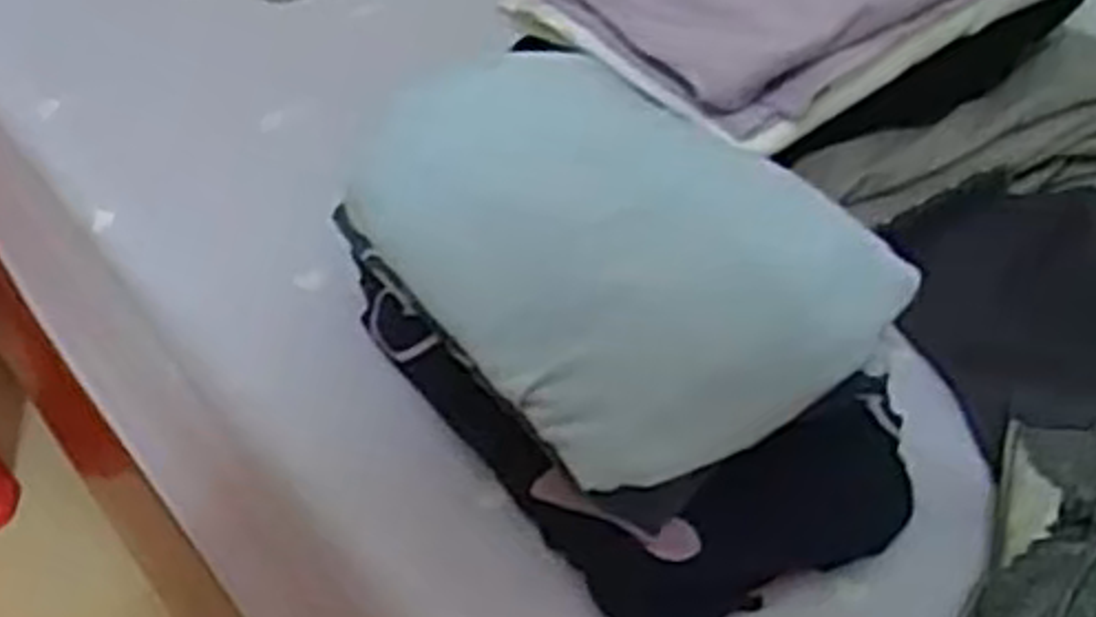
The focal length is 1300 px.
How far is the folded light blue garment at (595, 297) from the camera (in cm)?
52.1
